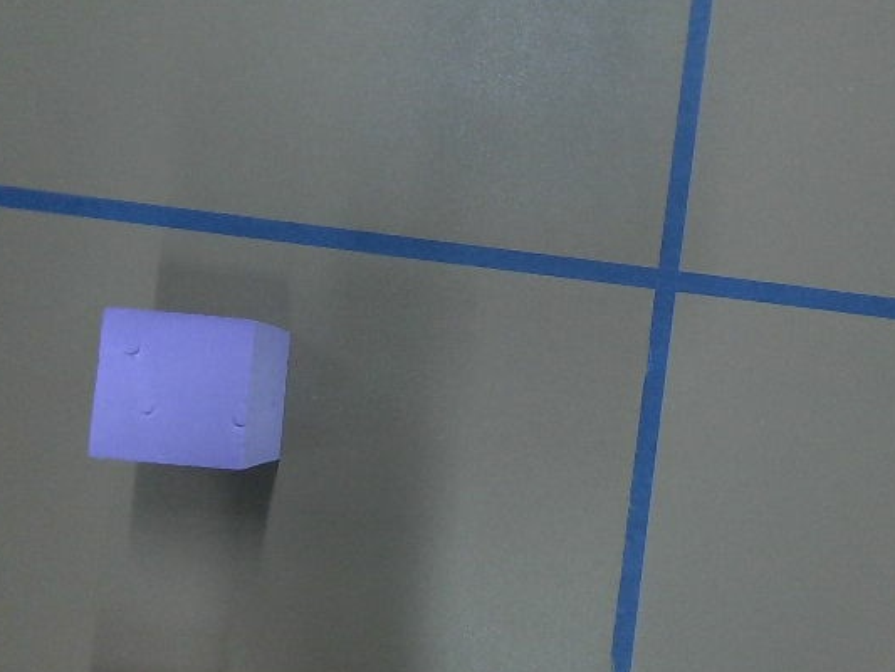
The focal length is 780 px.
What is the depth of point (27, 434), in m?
0.365
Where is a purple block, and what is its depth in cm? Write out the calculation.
Location: (190, 385)
Edge pixels: (96, 382), (282, 398)
Apparent span = √((282 − 96)² + (398 − 382)²) = 187 px
Real span ≈ 7.6 cm
Depth = focal length × real span ÷ apparent span = 780 × 7.6 ÷ 187 = 31.7 cm
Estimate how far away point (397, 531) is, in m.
0.369
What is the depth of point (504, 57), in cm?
37.6
